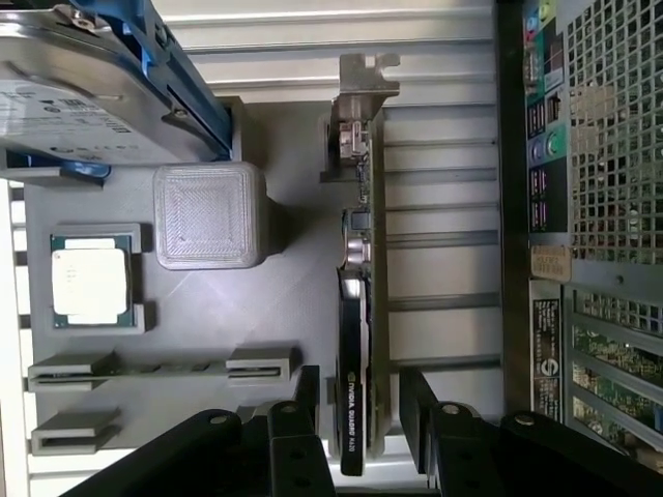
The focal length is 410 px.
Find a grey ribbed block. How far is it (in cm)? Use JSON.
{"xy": [208, 216], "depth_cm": 10.8}
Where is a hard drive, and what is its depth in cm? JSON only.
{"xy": [84, 72], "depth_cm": 11.9}
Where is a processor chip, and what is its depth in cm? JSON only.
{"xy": [94, 281], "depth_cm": 23.1}
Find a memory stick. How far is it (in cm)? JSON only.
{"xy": [156, 364], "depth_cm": 24.8}
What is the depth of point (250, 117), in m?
0.239
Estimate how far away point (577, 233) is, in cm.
19.0
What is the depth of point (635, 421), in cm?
23.2
